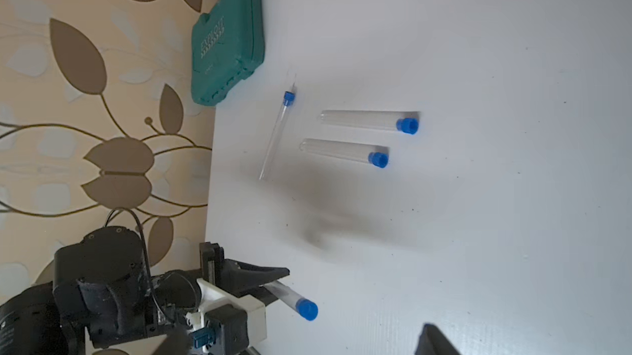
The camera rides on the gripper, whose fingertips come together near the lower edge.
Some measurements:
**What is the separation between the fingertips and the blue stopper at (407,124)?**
The distance separating the blue stopper at (407,124) from the fingertips is 30.0cm.

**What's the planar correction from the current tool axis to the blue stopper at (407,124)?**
To center the blue stopper at (407,124) on the tool axis, the gripper moves 11.5cm right and 4.5cm down.

